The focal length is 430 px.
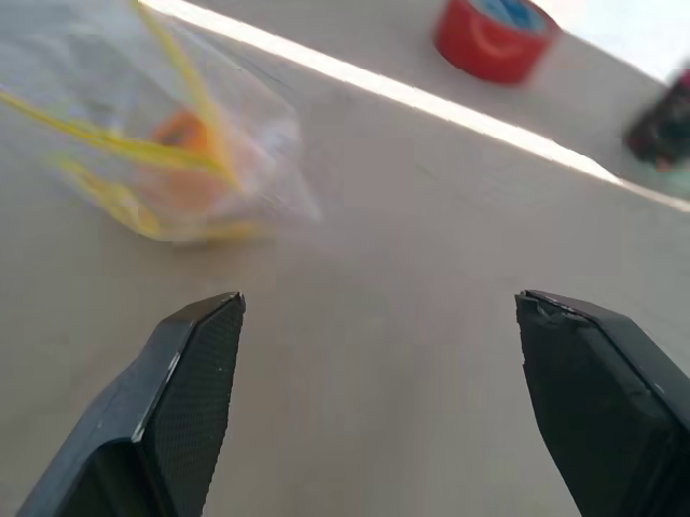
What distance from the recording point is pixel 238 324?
10.1 cm

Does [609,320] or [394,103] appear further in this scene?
[394,103]

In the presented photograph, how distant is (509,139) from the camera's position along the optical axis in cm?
37.4

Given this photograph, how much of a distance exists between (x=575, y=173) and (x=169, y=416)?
39.8cm

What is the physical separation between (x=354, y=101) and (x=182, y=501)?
323 mm

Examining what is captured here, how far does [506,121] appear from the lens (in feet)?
1.286

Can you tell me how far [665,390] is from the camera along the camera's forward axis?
0.193 feet

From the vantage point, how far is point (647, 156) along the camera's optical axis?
42.4 centimetres

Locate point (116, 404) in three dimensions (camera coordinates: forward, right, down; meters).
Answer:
(0.060, -0.031, 0.021)

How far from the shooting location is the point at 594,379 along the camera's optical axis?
0.222ft

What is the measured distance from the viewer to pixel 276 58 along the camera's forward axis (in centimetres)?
34.9

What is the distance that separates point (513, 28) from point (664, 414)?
0.444 m

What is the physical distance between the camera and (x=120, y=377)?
0.065 metres

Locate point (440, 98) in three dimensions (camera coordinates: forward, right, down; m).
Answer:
(0.384, 0.094, -0.144)

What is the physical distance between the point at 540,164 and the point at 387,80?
0.499 feet

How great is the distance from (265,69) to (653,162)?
38.7 centimetres

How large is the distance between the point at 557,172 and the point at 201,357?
1.216 ft

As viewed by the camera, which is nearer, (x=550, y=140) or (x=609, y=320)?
(x=609, y=320)

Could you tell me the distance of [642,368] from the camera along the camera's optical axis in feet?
0.205

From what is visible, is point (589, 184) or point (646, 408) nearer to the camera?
point (646, 408)

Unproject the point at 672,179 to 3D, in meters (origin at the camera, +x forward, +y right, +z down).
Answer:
(0.411, 0.327, -0.077)
